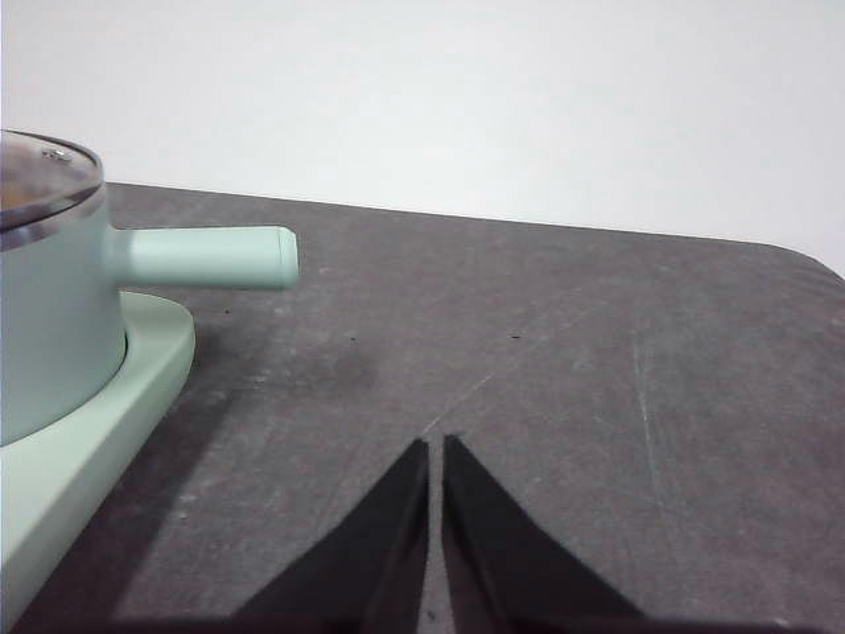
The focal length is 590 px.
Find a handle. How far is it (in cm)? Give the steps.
Location: (218, 256)
Endpoints: (203, 229), (203, 285)
Size in the image = 285 − 229 = 56 px
True size ≈ 2.7 cm
Distance from the camera = focal length × true size / size in the image = 590 × 2.7 / 56 = 28.4 cm
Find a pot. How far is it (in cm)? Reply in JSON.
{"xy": [66, 263], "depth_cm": 23.9}
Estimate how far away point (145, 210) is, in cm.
65.2
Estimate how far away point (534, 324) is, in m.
0.495
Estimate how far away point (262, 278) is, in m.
0.287
